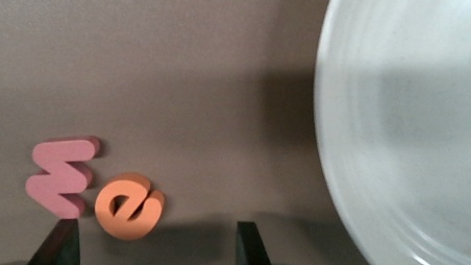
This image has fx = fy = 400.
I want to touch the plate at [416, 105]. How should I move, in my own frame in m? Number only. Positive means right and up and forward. (0.095, 0.057, -0.012)
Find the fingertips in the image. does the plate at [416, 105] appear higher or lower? higher
